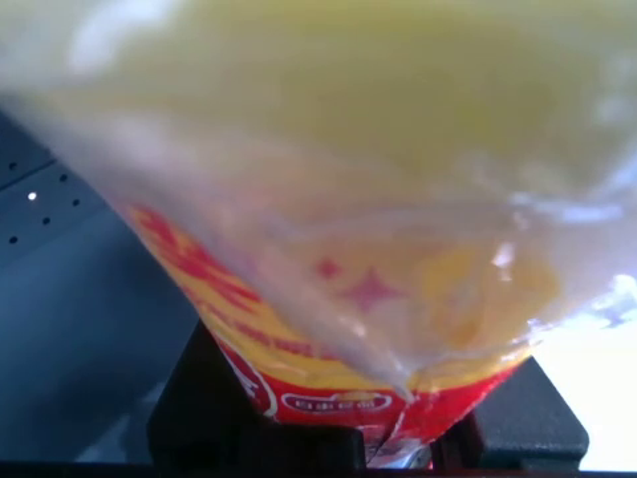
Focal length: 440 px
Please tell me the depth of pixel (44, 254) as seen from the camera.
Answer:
The depth is 30.3 centimeters.
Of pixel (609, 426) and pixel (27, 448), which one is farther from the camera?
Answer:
It would be pixel (609, 426).
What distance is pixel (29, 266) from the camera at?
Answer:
Depth: 29.5 centimeters.
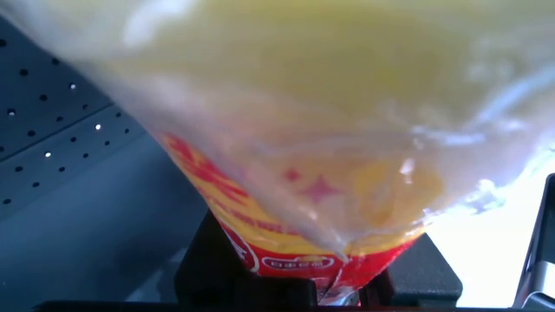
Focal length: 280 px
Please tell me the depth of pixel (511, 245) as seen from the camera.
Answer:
The depth is 38.1 centimeters.
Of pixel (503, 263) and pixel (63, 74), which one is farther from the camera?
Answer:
It would be pixel (503, 263).
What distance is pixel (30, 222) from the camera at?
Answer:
Depth: 26.0 centimeters.
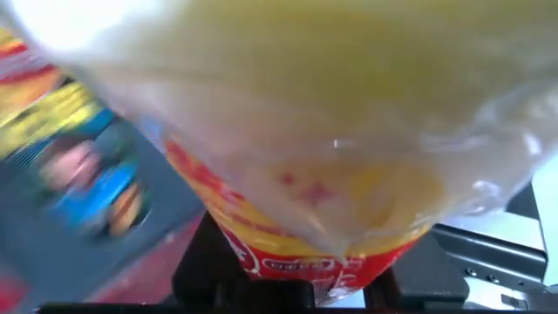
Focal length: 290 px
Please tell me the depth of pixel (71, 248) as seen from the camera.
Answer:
The depth is 21.3 centimeters.
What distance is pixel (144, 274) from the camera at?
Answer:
Depth: 21.8 centimeters.
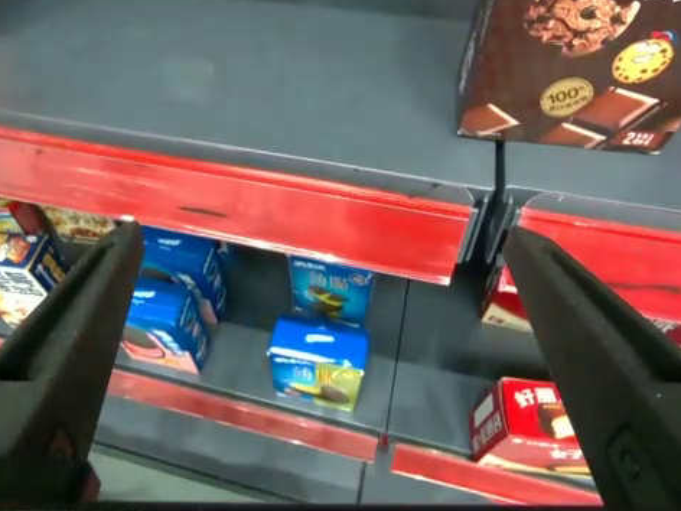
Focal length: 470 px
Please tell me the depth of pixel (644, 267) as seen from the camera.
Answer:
The depth is 21.5 centimeters.
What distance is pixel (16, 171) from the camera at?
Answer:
Depth: 24.4 centimeters.
